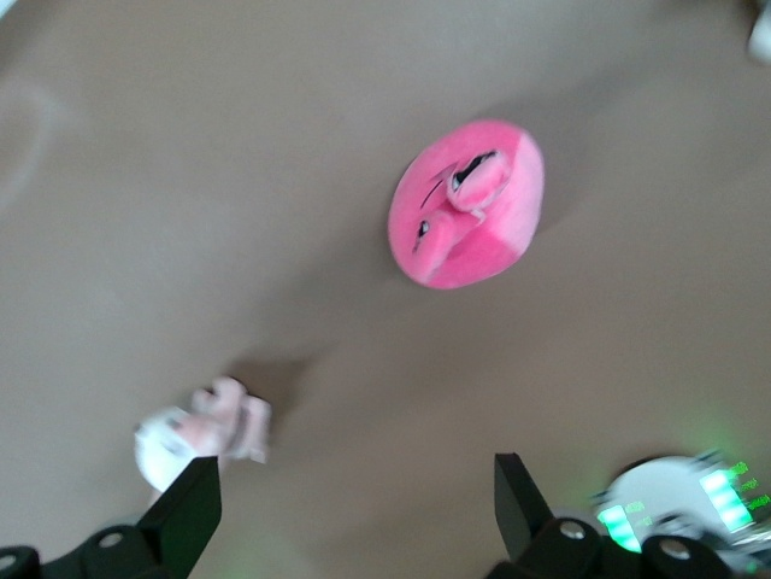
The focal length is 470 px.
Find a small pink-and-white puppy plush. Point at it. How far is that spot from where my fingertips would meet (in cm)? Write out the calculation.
Where the fingertips would meet: pixel (357, 461), depth ~ 16.4 cm
Small pink-and-white puppy plush: pixel (225, 422), depth ~ 63.8 cm
Forward = object depth - fingertip depth = 63.8 - 16.4 = 47.4 cm
Right of the fingertips ~ -21.2 cm
Down from the fingertips ~ 12.0 cm
Total distance = sqrt(forward**2 + right**2 + down**2) = sqrt(47.4**2 + (-21.2)**2 + 12.0**2) = 53.3 cm
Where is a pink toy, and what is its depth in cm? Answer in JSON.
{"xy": [464, 216], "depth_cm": 41.8}
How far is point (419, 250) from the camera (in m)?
0.41
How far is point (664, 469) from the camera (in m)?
0.68
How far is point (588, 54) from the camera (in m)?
0.49
